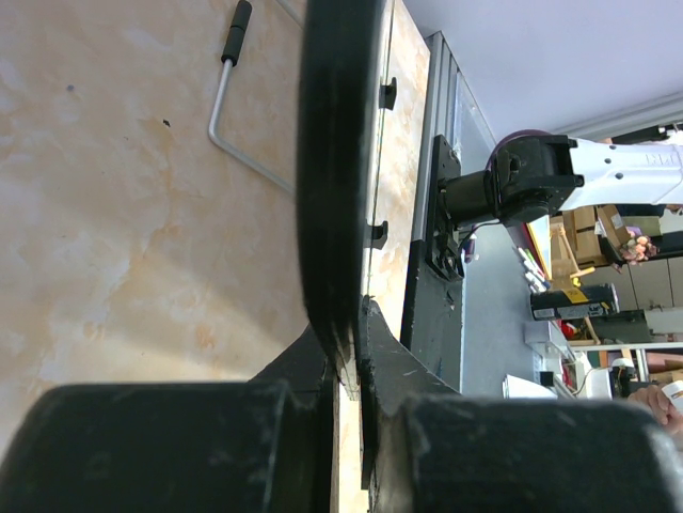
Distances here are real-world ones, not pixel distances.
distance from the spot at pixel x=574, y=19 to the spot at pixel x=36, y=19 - 68.9 cm
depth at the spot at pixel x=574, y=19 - 61.4 cm
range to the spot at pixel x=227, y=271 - 24.8 cm
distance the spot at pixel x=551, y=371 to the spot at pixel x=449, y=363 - 46.9 cm
